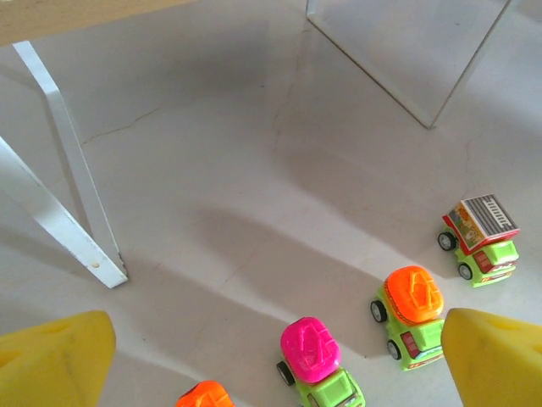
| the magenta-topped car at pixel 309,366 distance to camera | 157 mm |
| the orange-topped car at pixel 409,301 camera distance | 175 mm |
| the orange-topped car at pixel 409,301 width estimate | 36 mm |
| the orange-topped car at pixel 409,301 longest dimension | 52 mm |
